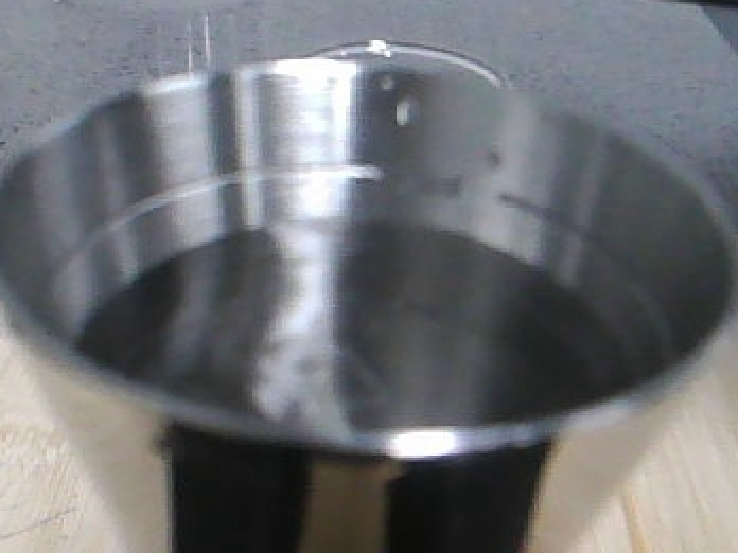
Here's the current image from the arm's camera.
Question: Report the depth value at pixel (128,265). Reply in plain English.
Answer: About 81 mm from the camera.

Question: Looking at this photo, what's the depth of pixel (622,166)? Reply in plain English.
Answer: Looks like 77 mm.

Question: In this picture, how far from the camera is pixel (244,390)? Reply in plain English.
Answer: The camera is 84 mm from pixel (244,390).

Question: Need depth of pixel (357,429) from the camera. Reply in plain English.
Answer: Roughly 85 mm from the viewpoint.

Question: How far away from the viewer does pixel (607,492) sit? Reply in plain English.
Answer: Estimated at 62 mm.

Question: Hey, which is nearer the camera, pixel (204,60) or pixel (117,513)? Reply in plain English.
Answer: The nearer one is pixel (117,513).

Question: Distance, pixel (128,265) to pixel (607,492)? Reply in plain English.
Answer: Approximately 40 mm.

